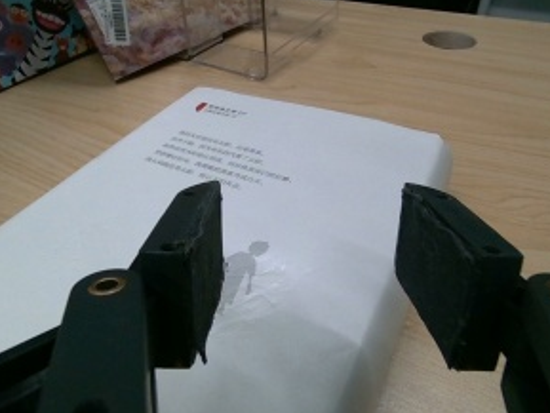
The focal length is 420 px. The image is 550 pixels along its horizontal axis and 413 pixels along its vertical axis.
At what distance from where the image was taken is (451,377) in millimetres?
150

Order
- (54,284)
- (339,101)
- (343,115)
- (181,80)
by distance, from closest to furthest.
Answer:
(54,284) < (343,115) < (339,101) < (181,80)

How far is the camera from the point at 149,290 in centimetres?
7.2

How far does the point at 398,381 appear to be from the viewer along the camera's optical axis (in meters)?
0.150

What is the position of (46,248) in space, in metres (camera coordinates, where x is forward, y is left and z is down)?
(0.154, 0.085, 0.016)

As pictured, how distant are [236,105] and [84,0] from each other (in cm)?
18.9

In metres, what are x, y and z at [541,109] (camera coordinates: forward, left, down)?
(0.289, -0.189, -0.069)

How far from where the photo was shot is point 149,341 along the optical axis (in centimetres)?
6.0

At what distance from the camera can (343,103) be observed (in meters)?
0.306

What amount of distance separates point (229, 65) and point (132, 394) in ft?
1.116

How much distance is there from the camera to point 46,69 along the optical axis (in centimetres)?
37.0

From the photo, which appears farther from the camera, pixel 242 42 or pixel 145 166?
pixel 242 42

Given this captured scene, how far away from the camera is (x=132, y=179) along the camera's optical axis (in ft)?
0.598

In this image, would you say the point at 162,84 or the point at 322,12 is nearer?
the point at 162,84

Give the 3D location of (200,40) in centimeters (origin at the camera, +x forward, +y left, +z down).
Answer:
(36.8, 6.6, -14.8)

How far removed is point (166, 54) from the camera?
0.363m

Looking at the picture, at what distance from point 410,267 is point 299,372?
1.77 inches

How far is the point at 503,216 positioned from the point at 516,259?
0.161 metres

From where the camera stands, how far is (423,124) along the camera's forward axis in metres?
0.280

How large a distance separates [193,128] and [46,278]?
0.102 meters

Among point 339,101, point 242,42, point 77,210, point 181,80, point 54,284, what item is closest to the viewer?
point 54,284

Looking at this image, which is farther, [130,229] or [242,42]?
[242,42]

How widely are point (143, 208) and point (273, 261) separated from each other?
0.061 metres
